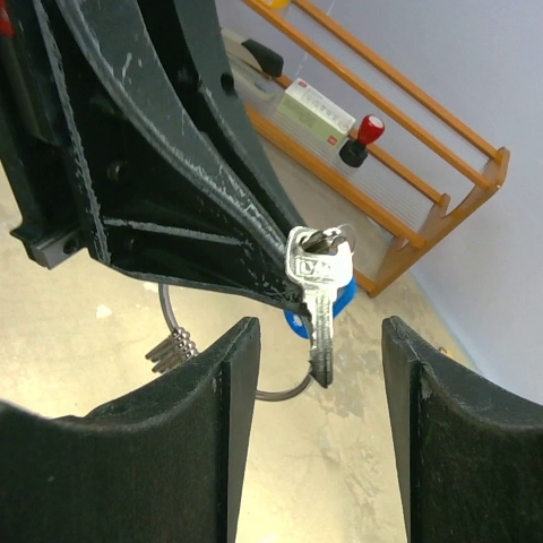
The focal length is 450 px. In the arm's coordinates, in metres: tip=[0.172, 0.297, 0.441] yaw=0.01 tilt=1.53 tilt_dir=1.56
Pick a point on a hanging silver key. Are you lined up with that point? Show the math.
Hanging silver key: at (319, 283)
Going straight down, the gripper lands at: (318, 326)
Offset right in the picture ≈ -0.003 m
Offset up in the picture ≈ 0.014 m
Picture right, in the arm's axes = (cos(yaw), sin(yaw)) = (cos(0.01), sin(0.01)) = (1.000, 0.010)
Picture up, in the arm's axes = (-sin(yaw), cos(yaw)) = (-0.010, 1.000)
Move = offset right × picture right + offset up × picture up = -0.003 × (1.000, 0.010) + 0.014 × (-0.010, 1.000) = (-0.003, 0.014) m
New position = tip + move = (0.172, 0.297) + (-0.003, 0.014) = (0.169, 0.311) m
Distance to move = √((-0.003)² + 0.014²) = 0.014 m
Lined up (within 0.02 m)? 0.014 < 0.02, so yes
